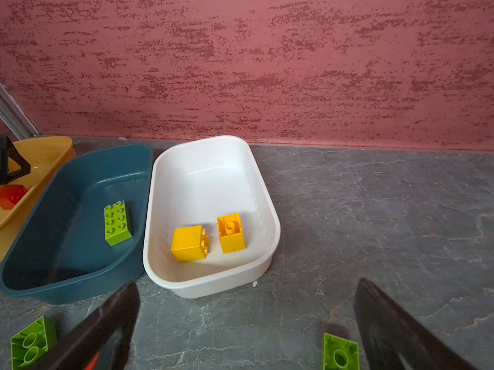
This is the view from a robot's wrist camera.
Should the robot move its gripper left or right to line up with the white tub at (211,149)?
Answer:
left
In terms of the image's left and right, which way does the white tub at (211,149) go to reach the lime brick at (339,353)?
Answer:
right
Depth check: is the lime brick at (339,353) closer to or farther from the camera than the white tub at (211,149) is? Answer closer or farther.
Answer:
closer
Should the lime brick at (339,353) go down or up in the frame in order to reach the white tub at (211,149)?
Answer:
up
